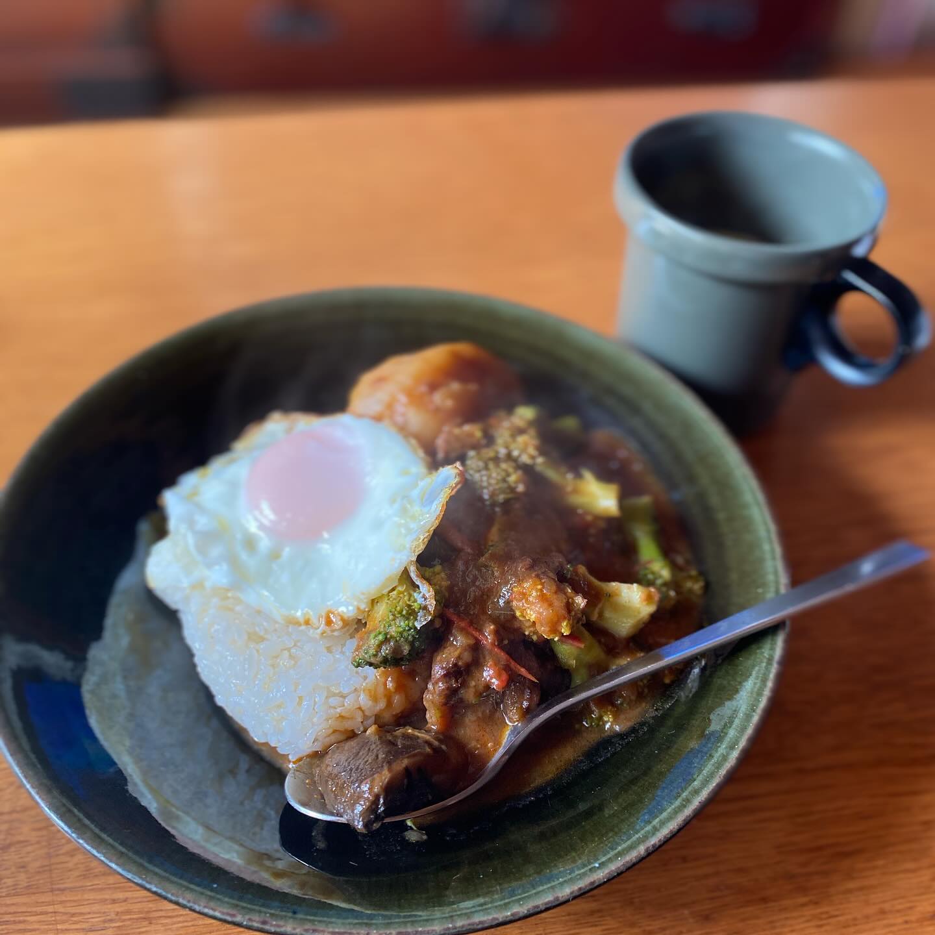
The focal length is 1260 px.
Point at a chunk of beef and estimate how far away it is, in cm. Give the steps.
Position in the image: (387, 774)
Edge pixels: (320, 787), (465, 758)
Span in the image = sqrt((465 - 320)**2 + (787 - 758)**2) = 148 px
Real span ~ 3.7 cm
Depth = focal length * real span / span in the image = 1260 * 3.7 / 148 = 31.5 cm
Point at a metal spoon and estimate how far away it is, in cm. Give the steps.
Position in the image: (645, 667)
Edge pixels: (304, 811), (921, 550)
Span in the image = sqrt((921 - 304)**2 + (811 - 550)**2) = 670 px
Real span ~ 17.6 cm
Depth = focal length * real span / span in the image = 1260 * 17.6 / 670 = 33.1 cm
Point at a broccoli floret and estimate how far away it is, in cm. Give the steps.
Position in the image: (523, 454)
Edge pixels: (459, 436), (618, 503)
Span in the image = sqrt((618 - 459)**2 + (503 - 436)**2) = 173 px
Real span ~ 5.1 cm
Depth = focal length * real span / span in the image = 1260 * 5.1 / 173 = 37.1 cm
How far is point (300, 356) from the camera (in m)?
0.41
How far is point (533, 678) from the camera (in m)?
0.33
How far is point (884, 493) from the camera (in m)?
0.43
